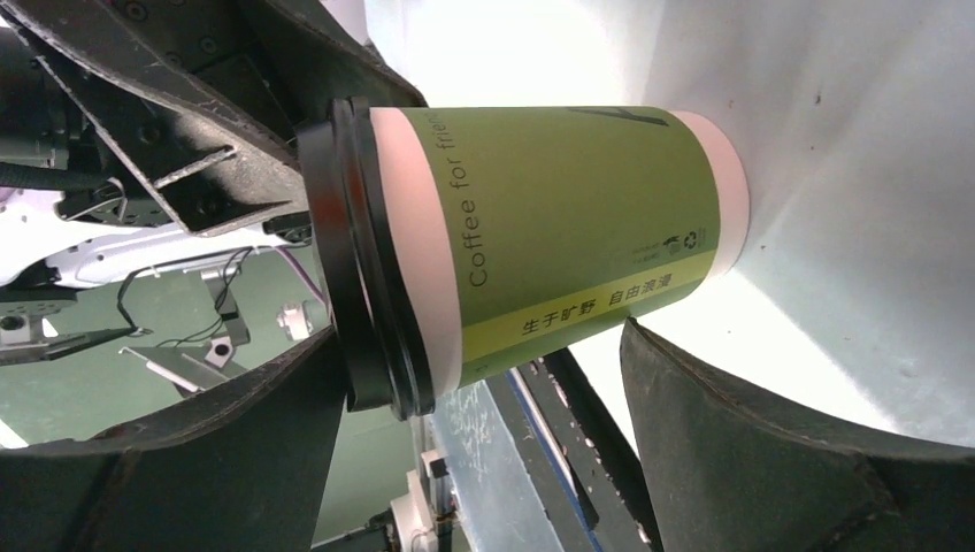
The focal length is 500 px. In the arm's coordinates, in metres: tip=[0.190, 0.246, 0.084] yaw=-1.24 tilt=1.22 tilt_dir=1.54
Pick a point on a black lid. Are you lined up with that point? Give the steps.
Black lid: at (369, 254)
Where the gripper would land if lowered vertically: (696, 281)
Offset right in the image ≈ 0.022 m, ignoring height (the point only appears left of the landing spot because of the viewpoint)
Offset up in the image ≈ 0.044 m
Image right, in the arm's axes = (cos(yaw), sin(yaw)) = (cos(-1.24), sin(-1.24)) = (0.325, -0.946)
Image up, in the arm's axes = (-sin(yaw), cos(yaw)) = (0.946, 0.325)
Move = offset right × image right + offset up × image up = 0.022 × (0.325, -0.946) + 0.044 × (0.946, 0.325) = (0.049, -0.007) m
Target = tip + move = (0.190, 0.246) + (0.049, -0.007) = (0.239, 0.239) m
Distance to move = √(0.049² + (-0.007)²) = 0.049 m
Lined up (within 0.02 m)? 0.049 ≥ 0.02, so no
